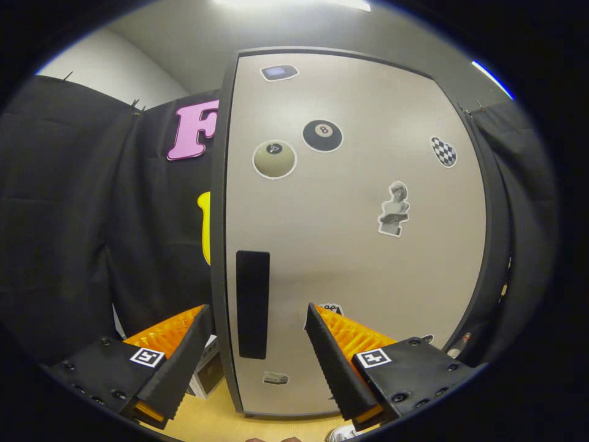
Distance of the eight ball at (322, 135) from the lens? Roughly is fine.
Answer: 205 millimeters
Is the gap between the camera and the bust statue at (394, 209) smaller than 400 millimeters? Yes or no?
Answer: yes
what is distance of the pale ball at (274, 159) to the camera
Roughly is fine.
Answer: 204 millimeters
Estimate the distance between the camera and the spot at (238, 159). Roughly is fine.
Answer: 205 millimeters
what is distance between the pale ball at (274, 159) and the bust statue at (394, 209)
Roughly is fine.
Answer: 143 millimeters
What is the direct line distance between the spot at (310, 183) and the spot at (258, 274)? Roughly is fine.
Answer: 120 millimeters
